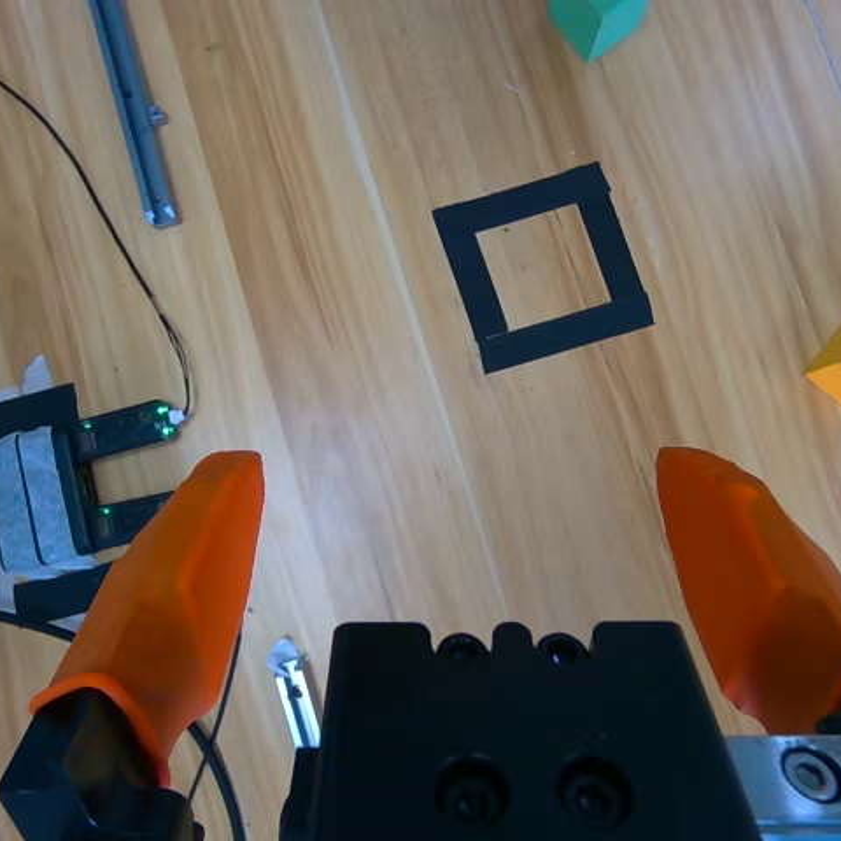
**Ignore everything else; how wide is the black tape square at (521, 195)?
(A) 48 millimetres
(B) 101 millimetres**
(B)

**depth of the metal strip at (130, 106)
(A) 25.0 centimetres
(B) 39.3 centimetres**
(B)

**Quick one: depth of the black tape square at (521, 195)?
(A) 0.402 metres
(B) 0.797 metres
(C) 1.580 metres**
(A)

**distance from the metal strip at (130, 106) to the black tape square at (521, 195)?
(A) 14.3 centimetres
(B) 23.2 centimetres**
(B)

